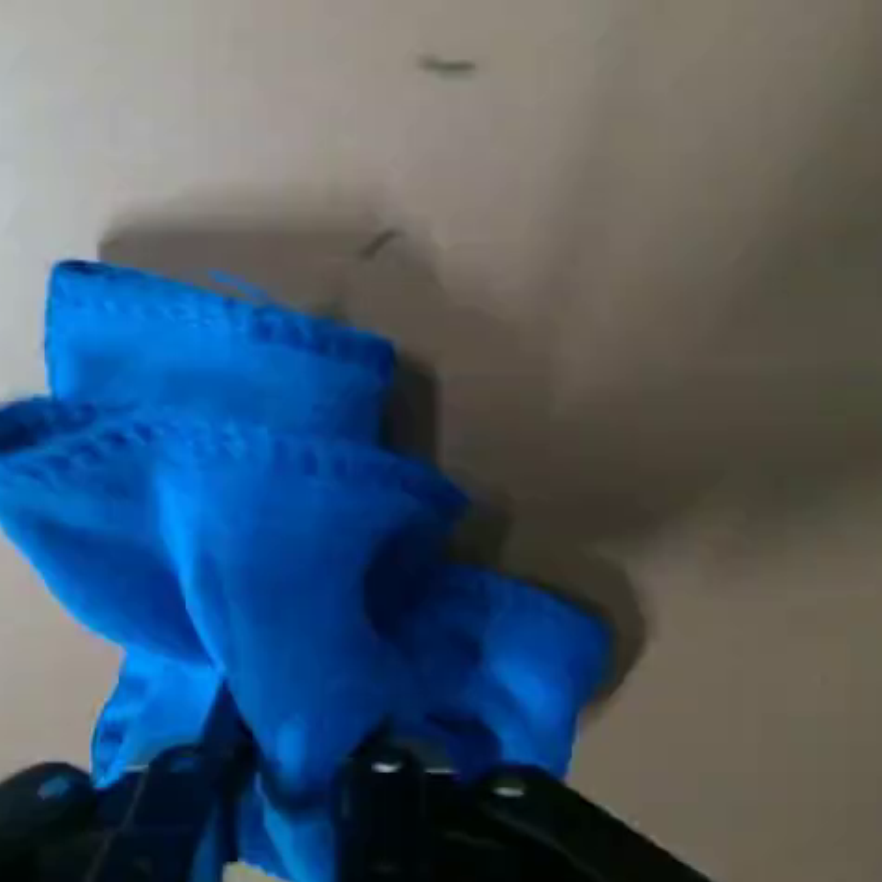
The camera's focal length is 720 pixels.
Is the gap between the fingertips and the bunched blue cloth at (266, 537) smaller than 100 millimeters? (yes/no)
Yes.
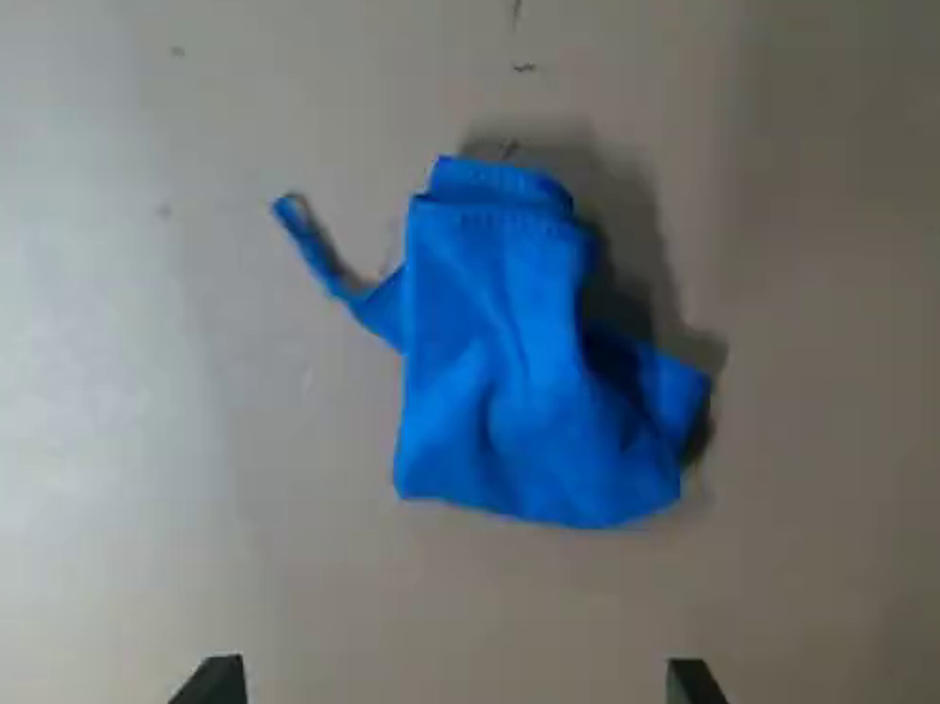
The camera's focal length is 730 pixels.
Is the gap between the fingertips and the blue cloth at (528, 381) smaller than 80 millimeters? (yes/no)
No.
